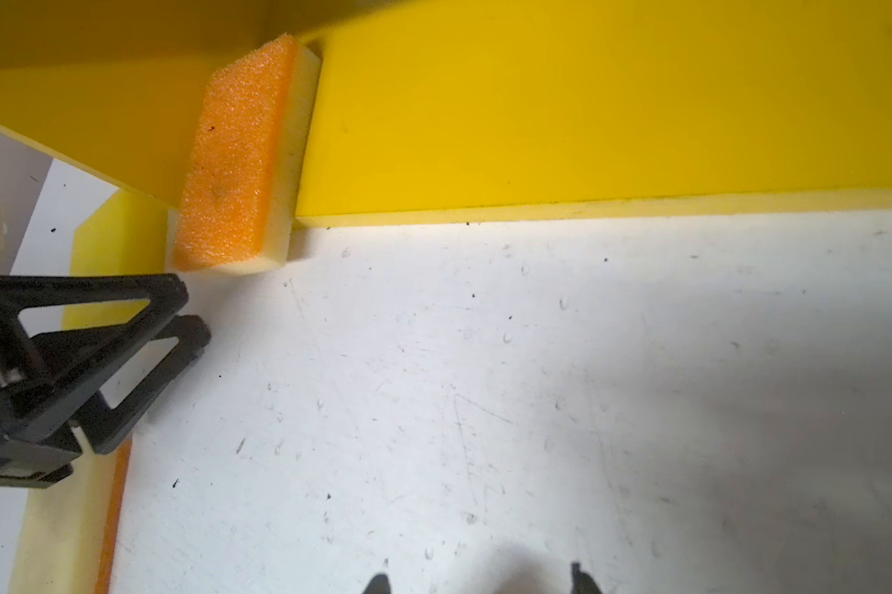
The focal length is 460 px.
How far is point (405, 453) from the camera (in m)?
0.183
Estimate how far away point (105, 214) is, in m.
0.314
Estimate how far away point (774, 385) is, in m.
0.129
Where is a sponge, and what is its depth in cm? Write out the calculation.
Location: (248, 146)
Edges: (226, 272), (266, 44)
Span in pixels = √((266 - 226)² + (272 - 44)²) = 231 px
True span ≈ 11.8 cm
Depth = focal length × true span / span in pixels = 460 × 11.8 / 231 = 23.5 cm
